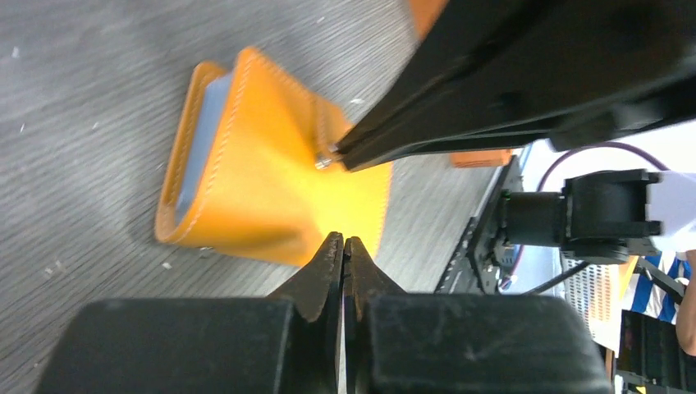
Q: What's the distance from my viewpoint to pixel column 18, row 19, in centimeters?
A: Its depth is about 10.0 cm.
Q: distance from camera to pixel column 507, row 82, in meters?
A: It's about 0.087 m away.
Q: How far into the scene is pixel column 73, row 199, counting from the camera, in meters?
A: I'd say 0.110 m.
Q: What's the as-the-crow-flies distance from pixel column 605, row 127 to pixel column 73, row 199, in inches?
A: The distance is about 6.4 in.
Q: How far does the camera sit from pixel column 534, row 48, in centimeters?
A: It's 7.8 cm away.
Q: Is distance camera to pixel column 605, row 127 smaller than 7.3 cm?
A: no
